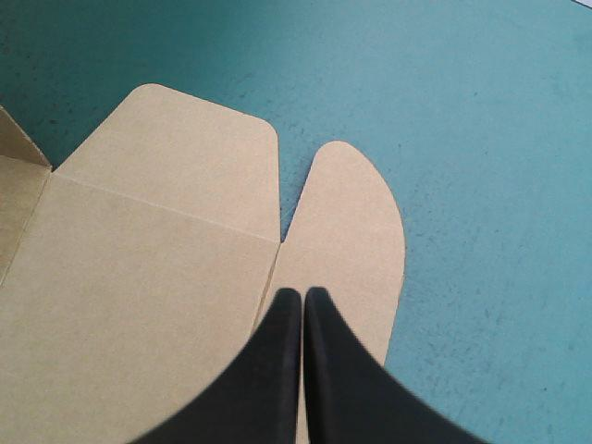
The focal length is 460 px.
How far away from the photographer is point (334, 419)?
2.55 inches

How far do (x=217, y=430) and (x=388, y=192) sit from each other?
33.6cm

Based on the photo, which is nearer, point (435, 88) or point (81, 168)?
point (81, 168)

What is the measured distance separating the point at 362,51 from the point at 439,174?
0.429 feet

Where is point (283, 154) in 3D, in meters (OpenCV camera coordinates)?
(-0.010, -0.039, 0.384)

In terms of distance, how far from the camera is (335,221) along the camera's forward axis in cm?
37.3

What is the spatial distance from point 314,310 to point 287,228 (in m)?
0.27

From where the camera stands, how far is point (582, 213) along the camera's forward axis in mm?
393

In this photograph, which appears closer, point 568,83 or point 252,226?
point 252,226

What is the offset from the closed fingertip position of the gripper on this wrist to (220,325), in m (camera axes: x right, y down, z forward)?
(-0.058, 0.062, 0.223)

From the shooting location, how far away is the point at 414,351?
1.158 feet

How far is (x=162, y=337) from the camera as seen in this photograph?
33.9 cm

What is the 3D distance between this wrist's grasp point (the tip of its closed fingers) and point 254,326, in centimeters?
23.6

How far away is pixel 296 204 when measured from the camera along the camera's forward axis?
0.37 m

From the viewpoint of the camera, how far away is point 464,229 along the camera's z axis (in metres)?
0.38

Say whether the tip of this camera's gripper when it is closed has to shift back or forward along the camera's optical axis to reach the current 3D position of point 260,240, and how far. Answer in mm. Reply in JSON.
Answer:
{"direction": "forward", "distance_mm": 242}

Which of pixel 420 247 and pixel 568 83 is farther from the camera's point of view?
pixel 568 83

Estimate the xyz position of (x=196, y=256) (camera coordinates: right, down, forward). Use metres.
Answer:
(-0.077, 0.044, 0.357)

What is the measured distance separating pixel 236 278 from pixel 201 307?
0.110 feet

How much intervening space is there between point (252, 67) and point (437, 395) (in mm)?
305

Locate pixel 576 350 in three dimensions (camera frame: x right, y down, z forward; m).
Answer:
(0.222, 0.119, 0.364)

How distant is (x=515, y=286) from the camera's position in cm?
37.3

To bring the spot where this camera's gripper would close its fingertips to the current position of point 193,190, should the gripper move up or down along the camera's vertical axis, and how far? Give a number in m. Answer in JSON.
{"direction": "up", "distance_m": 0.040}

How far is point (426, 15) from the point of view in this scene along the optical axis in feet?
1.41

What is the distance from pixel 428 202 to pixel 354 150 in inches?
2.98
